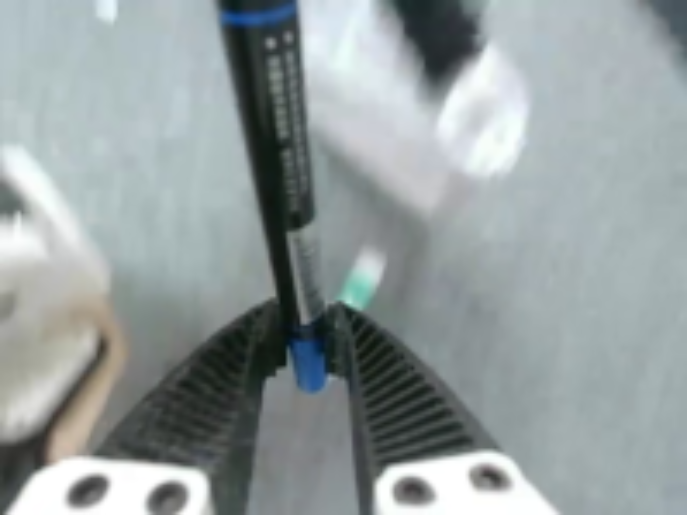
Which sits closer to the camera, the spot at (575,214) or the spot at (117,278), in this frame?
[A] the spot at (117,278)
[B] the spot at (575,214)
A
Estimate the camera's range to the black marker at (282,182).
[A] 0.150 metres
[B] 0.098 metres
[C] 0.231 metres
B
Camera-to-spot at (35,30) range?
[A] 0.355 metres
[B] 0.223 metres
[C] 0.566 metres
A
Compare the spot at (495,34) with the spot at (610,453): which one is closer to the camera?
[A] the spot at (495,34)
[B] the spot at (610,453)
B
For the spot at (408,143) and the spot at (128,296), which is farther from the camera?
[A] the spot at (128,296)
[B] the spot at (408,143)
B
